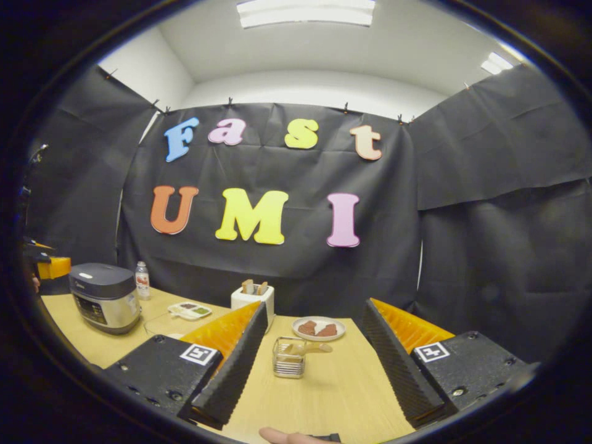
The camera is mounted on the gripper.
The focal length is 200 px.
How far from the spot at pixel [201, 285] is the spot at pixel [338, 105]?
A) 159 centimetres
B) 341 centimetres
A
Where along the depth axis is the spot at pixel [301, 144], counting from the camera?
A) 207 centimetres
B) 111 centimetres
B
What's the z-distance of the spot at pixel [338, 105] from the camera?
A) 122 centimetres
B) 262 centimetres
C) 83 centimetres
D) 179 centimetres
A
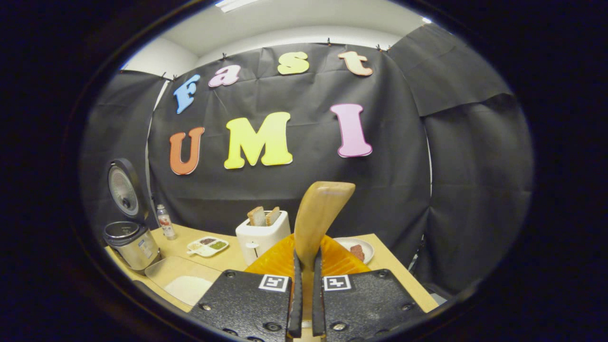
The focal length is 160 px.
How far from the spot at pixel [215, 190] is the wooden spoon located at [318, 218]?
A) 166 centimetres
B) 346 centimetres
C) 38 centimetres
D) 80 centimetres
D
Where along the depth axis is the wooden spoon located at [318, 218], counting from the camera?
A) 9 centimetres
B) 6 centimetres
A
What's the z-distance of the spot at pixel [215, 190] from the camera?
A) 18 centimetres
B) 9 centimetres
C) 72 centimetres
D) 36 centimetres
C
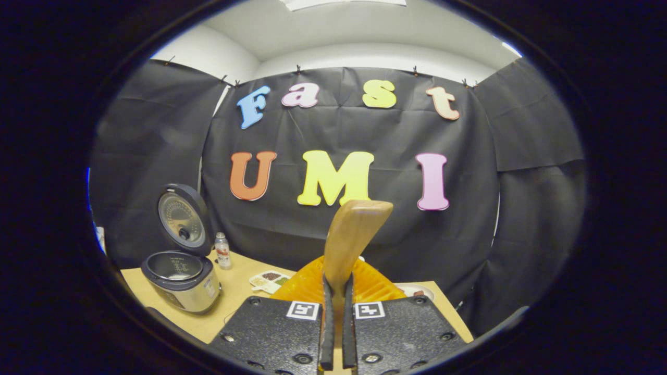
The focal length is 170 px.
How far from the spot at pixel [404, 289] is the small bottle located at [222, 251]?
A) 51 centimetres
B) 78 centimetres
B
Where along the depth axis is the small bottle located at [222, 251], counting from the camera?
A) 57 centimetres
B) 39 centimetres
A
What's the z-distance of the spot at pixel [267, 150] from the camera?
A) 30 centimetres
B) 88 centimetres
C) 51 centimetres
B
